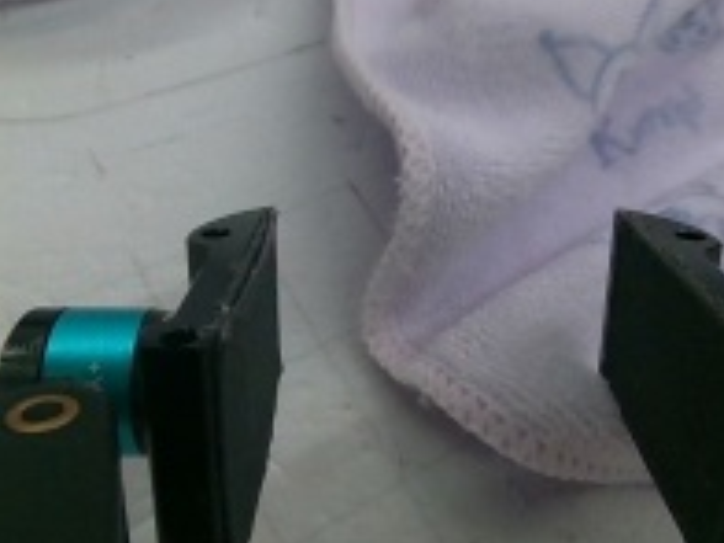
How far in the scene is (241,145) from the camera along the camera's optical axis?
0.466 feet

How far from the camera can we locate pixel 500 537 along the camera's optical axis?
0.12 meters

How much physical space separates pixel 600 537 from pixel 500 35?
7.9cm

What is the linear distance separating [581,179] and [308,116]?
51 mm

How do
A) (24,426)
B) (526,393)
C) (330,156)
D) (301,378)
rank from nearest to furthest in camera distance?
(24,426) < (526,393) < (301,378) < (330,156)

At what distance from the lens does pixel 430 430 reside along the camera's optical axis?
11.6 cm

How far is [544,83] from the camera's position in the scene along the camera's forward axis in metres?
0.13

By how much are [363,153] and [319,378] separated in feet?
0.15

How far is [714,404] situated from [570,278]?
43mm

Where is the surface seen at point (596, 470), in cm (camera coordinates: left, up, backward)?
(-3.1, -2.6, -10.7)

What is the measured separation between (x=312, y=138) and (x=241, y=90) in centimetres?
1.6

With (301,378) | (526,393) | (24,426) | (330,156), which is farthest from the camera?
(330,156)

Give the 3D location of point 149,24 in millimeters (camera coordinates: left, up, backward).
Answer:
(41, 48, -152)

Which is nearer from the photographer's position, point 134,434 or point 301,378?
point 134,434

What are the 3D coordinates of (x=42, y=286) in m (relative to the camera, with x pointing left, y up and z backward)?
(0.049, -0.002, -0.122)

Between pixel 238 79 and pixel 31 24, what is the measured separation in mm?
40

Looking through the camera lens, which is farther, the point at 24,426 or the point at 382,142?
the point at 382,142

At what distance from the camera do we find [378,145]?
0.15 m

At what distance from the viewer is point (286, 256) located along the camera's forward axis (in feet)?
0.43

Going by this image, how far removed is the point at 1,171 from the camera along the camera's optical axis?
0.13 meters

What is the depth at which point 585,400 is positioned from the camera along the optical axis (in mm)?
101

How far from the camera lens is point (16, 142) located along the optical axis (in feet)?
0.44
